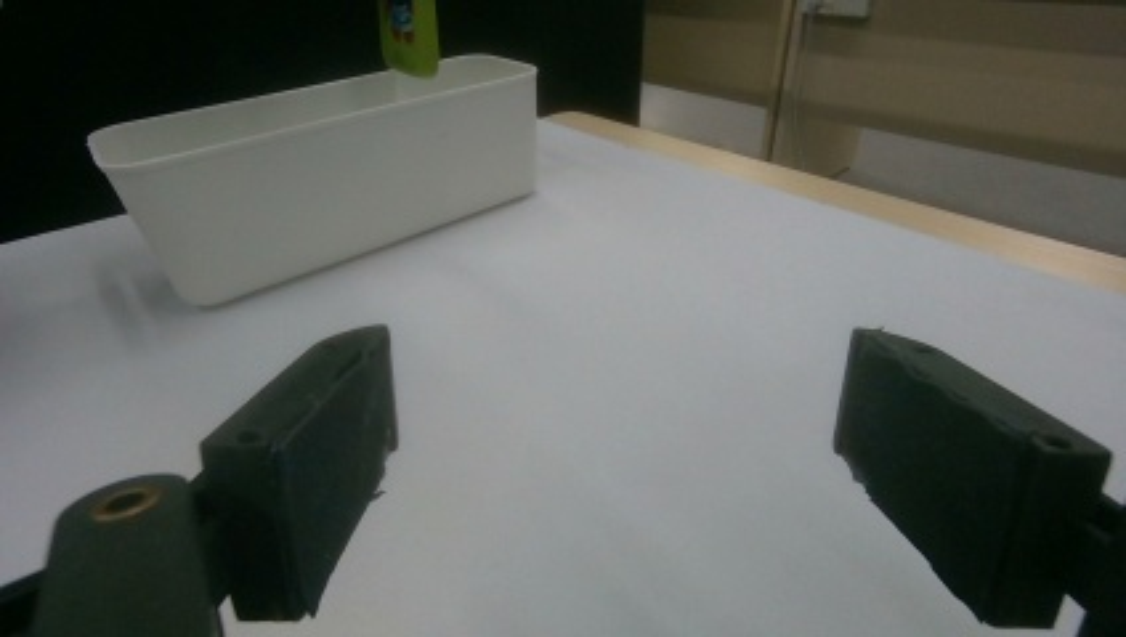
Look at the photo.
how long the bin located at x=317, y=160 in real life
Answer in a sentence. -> Taking its longest dimension, the bin located at x=317, y=160 measures about 25.6 cm.
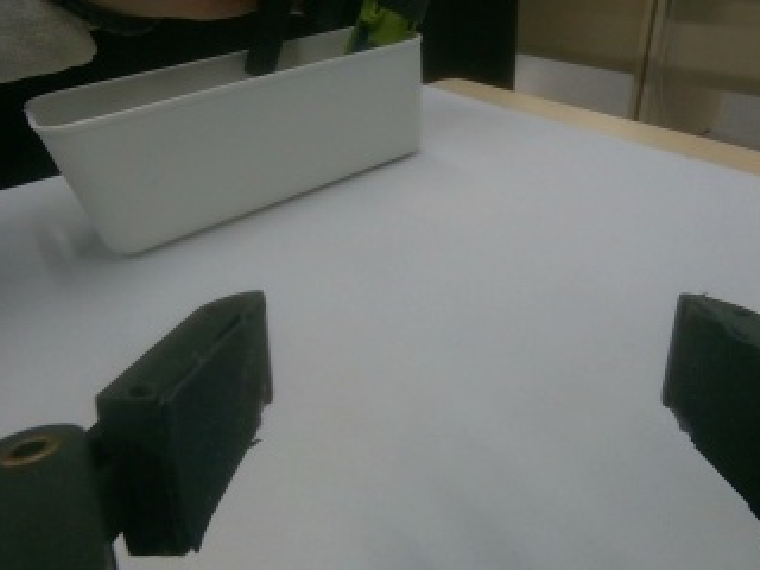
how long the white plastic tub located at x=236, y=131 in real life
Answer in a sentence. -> Taking its longest dimension, the white plastic tub located at x=236, y=131 measures about 25.6 cm.
